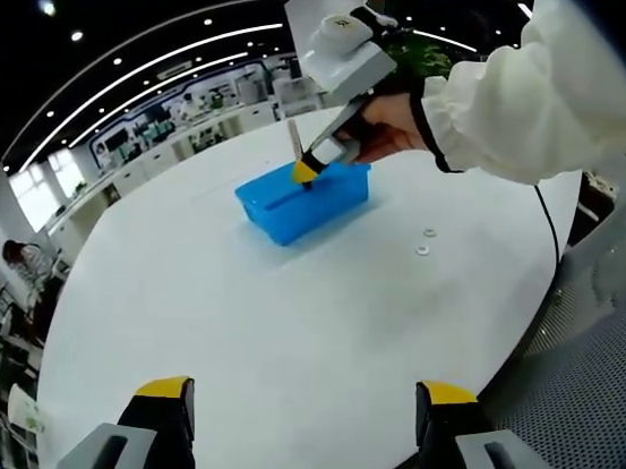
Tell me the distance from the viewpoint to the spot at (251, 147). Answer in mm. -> approximately 737mm
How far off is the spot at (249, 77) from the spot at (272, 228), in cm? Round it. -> approximately 577cm
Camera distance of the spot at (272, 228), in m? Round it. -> approximately 0.28m
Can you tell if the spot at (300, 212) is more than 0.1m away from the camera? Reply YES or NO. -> YES
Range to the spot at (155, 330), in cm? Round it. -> approximately 22cm
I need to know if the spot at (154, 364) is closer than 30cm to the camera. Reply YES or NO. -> YES
